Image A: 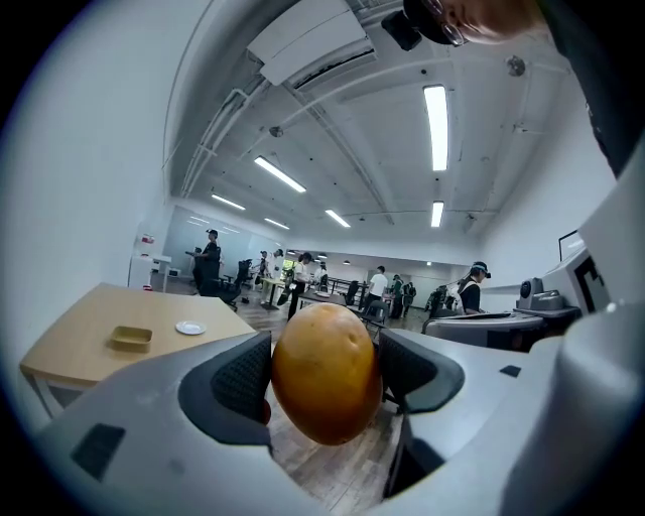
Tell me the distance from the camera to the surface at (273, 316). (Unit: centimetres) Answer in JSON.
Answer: {"answer_cm": 304}
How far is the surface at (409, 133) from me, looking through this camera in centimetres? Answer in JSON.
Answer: {"answer_cm": 170}
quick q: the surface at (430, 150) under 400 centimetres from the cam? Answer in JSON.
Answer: {"answer": true}
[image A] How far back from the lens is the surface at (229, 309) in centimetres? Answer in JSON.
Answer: {"answer_cm": 99}
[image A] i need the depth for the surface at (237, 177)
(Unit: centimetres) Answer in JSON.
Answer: {"answer_cm": 410}
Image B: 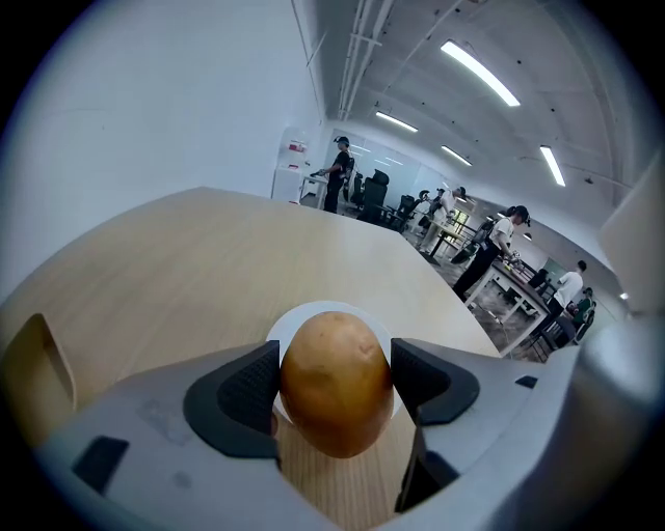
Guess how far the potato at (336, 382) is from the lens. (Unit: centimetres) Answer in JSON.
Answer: {"answer_cm": 6}
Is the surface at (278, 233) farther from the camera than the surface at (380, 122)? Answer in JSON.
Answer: {"answer": false}
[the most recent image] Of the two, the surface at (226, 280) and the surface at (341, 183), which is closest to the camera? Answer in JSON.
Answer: {"answer": "surface at (226, 280)"}
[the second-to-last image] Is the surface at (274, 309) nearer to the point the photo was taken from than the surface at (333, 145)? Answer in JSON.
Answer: {"answer": false}
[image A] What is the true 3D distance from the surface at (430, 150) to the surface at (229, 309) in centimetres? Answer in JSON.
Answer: {"answer_cm": 329}
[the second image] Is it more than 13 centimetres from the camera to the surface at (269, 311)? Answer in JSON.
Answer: {"answer": true}
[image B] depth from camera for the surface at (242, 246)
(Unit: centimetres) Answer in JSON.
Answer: {"answer_cm": 29}
